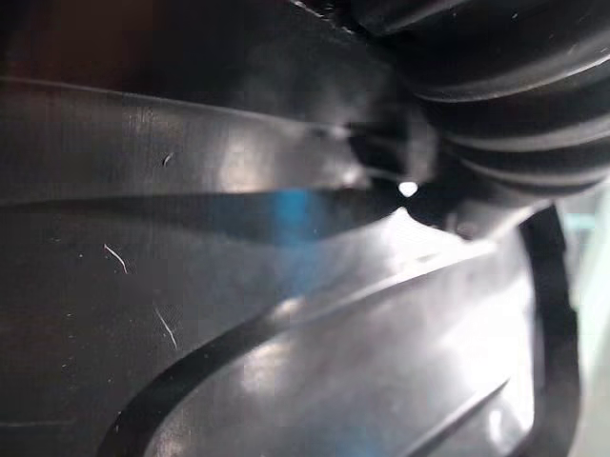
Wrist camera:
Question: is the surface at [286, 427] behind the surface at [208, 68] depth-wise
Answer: Yes

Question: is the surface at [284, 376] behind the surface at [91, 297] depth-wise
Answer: Yes

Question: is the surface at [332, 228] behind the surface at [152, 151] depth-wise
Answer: Yes

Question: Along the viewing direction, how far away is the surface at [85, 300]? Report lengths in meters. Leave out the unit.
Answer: 0.066

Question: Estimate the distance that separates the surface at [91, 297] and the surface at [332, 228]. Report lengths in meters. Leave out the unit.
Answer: 0.069

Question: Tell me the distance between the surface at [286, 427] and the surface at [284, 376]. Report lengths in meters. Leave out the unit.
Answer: 0.016

